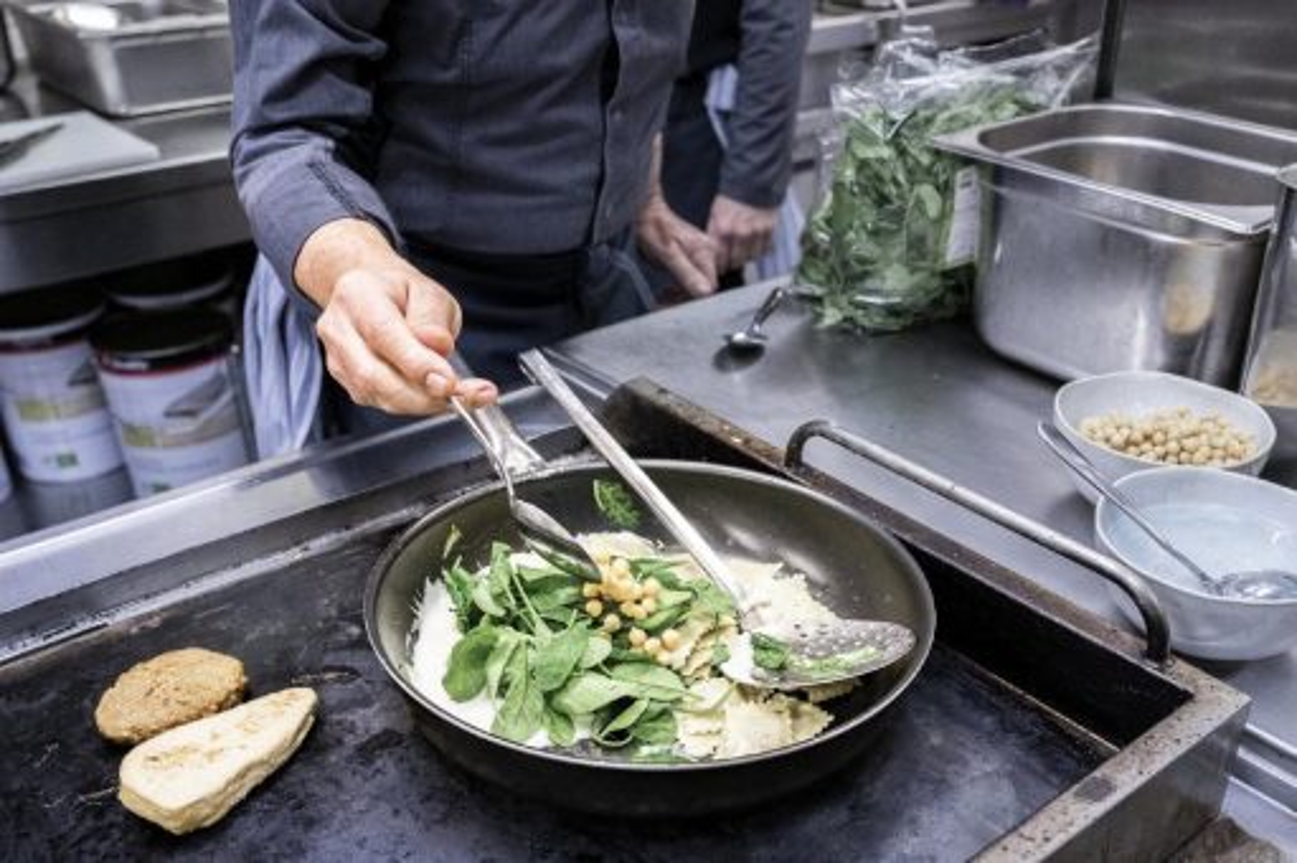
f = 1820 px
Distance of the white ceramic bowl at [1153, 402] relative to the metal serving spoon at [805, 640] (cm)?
33.6 cm.
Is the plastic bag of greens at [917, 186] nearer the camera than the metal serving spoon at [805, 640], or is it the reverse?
The metal serving spoon.
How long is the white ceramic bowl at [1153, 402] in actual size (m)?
0.139 m.
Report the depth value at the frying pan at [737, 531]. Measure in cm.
106.5 cm.
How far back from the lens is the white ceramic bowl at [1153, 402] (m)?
1.154 m.
